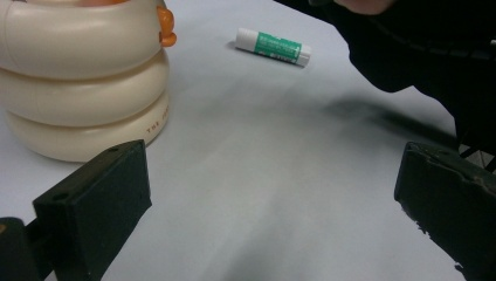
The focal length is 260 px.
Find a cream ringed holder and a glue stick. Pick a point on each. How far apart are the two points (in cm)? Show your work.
Cream ringed holder: at (82, 88), depth: about 12.9 cm
Glue stick: at (273, 47), depth: about 31.7 cm
Offset across the image: about 14.7 cm
Depth offset = 31.7 - 12.9 = 18.8 cm
Distance = sqrt(offset across the image^2 + depth offset^2) = sqrt(14.7^2 + 18.8^2) = 23.9 cm
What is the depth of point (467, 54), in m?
0.176
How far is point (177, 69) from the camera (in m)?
0.270
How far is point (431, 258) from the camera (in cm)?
17.9
